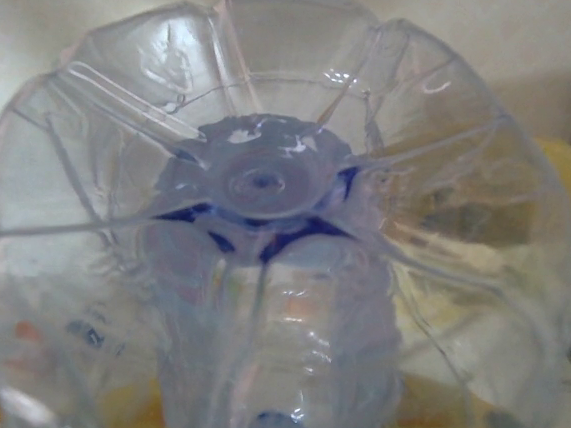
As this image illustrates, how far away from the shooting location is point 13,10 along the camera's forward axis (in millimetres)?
538

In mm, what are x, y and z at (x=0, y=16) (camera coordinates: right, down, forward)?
(-394, -273, 544)

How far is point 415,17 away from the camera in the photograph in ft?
1.675

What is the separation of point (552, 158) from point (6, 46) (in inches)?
28.82

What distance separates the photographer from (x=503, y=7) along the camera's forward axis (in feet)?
1.627

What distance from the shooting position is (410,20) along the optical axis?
20.14 inches

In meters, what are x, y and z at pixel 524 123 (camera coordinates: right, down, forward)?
(0.345, -0.131, 0.567)

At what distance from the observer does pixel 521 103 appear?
1.814 feet

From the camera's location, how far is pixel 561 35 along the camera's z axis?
506 millimetres

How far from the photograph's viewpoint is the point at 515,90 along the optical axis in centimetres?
54.5

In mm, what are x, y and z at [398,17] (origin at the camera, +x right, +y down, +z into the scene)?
(146, -254, 511)

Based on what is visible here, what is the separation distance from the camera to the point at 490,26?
0.508m

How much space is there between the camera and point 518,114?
561 millimetres
